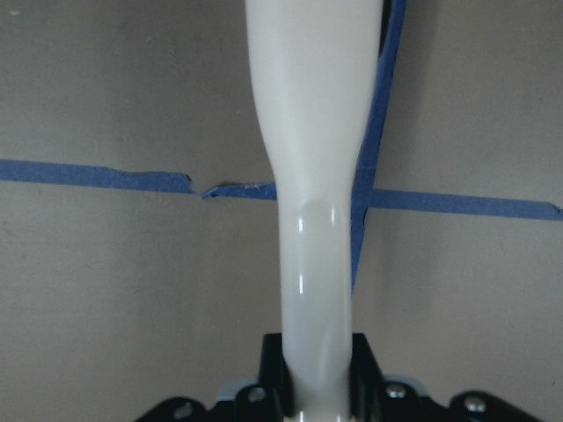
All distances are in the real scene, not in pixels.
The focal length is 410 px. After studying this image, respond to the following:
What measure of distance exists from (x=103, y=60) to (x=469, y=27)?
15.8cm

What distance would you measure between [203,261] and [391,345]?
0.392ft

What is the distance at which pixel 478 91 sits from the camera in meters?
0.19

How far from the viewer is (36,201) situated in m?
0.19

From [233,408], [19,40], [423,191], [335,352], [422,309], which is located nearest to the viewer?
[233,408]

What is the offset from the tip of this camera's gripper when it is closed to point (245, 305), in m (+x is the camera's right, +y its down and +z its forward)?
(-0.032, -0.008, 0.060)

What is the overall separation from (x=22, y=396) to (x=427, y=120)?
0.26 meters

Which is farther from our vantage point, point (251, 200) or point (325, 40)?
point (251, 200)

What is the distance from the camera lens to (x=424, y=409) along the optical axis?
0.11m

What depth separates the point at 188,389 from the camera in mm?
237

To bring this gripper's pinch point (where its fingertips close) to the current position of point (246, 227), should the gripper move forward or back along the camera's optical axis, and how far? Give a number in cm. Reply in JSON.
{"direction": "forward", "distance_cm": 4.4}

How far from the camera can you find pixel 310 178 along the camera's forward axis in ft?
0.41

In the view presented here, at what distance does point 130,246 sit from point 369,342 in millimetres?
142

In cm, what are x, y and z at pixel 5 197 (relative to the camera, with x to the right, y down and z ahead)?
(-12.9, -0.7, 19.0)

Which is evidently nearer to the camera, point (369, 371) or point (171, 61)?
point (369, 371)

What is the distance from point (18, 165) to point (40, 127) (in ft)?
0.07

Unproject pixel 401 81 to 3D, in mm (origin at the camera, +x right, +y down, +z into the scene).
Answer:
(53, -59, 183)

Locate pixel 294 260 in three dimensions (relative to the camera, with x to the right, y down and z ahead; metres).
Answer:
(0.004, 0.015, 0.128)

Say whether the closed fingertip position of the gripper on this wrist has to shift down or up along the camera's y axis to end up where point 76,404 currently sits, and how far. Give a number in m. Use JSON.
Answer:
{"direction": "down", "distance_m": 0.053}

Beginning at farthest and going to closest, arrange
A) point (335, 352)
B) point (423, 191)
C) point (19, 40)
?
point (423, 191) → point (19, 40) → point (335, 352)

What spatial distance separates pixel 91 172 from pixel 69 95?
35 mm

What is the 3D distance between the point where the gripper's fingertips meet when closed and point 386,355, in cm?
9.6

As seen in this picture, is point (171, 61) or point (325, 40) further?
point (171, 61)

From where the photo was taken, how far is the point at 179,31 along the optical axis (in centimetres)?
17.1

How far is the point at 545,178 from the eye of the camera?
0.21m

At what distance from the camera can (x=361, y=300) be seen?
0.735ft

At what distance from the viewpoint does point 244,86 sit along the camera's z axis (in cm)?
18.1
